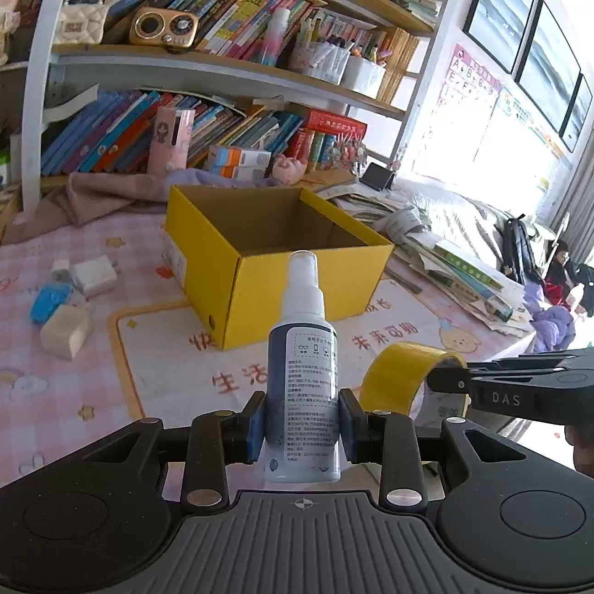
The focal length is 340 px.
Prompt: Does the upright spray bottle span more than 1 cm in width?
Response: Yes

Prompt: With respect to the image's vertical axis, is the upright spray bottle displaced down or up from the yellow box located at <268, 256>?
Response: Down

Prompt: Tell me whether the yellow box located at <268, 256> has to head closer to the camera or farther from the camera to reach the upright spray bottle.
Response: Closer

